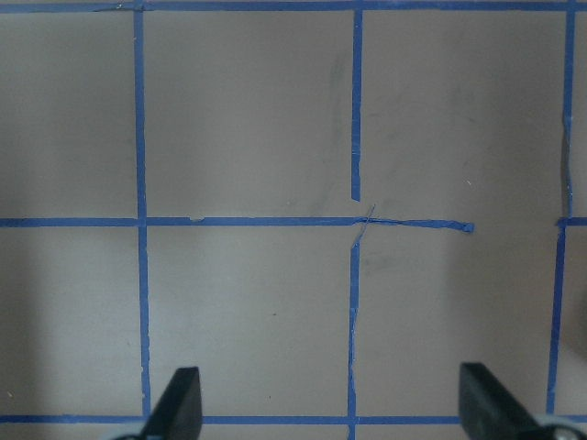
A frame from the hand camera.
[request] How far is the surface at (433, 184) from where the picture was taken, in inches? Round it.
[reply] 19in.
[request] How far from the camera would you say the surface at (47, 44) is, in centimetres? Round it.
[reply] 47cm.
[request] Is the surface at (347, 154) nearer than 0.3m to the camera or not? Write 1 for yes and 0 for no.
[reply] 0
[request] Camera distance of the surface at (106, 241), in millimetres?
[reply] 492mm.
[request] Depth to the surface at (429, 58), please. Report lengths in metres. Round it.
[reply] 0.47m.
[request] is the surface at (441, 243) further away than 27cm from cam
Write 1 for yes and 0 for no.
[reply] 1
